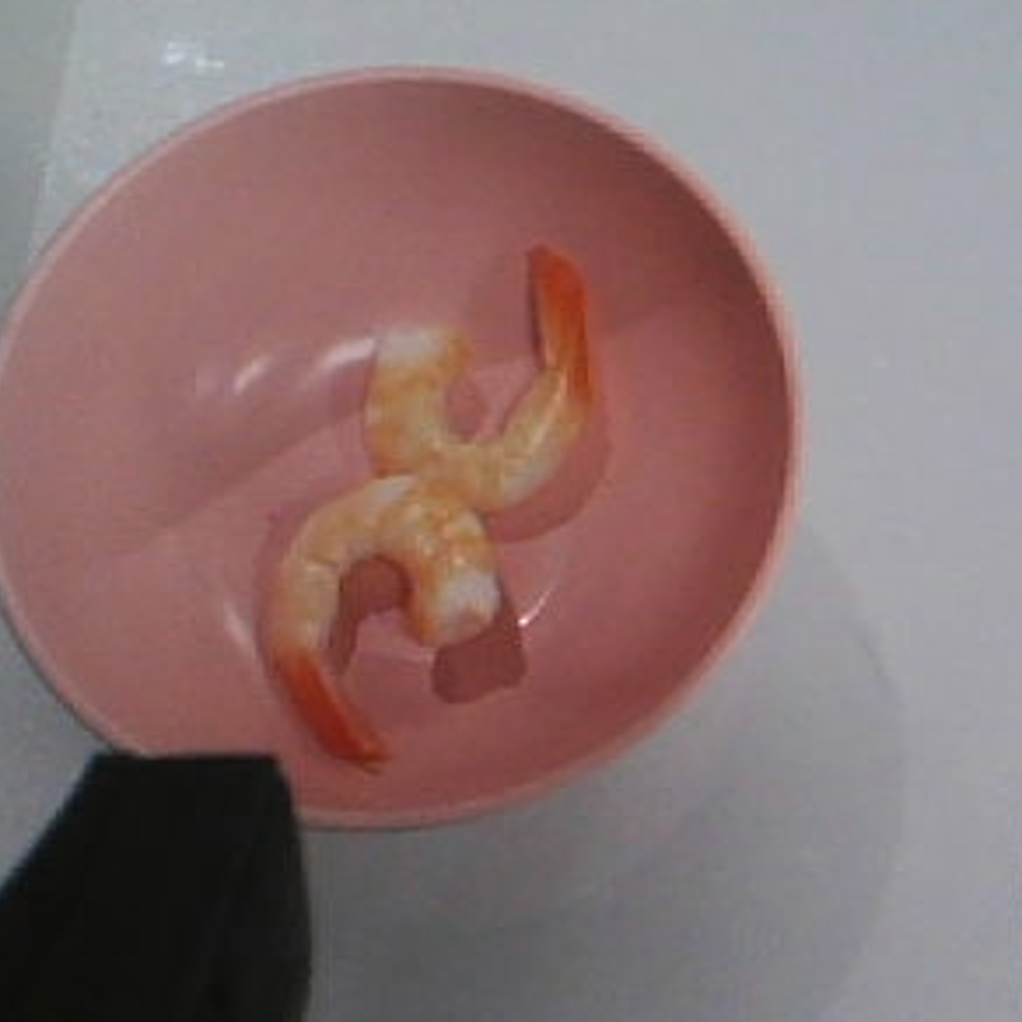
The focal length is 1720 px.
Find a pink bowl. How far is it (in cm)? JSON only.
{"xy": [173, 390], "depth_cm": 31.8}
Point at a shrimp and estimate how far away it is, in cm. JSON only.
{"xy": [498, 467], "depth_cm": 32.7}
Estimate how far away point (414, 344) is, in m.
0.337
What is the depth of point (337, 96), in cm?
30.9
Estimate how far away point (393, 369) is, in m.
0.335
